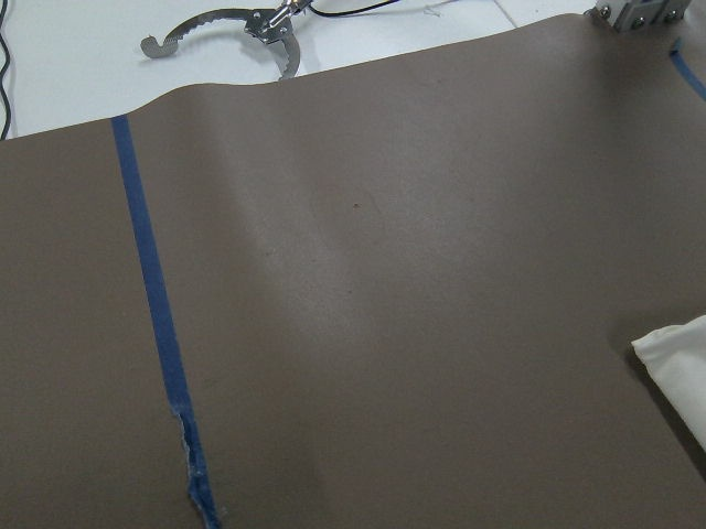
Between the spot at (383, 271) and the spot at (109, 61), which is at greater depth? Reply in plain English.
The spot at (109, 61), by depth.
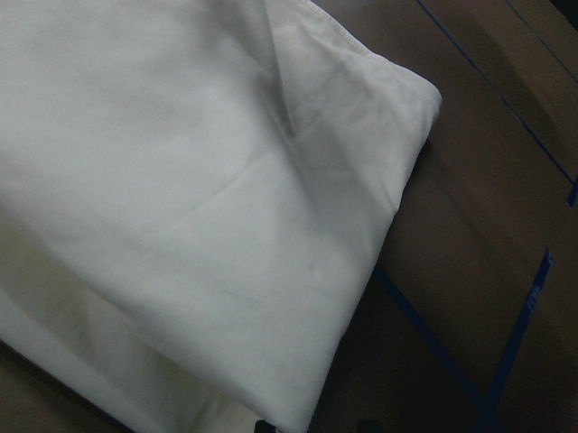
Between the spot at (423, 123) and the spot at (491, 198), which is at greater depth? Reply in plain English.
The spot at (491, 198), by depth.
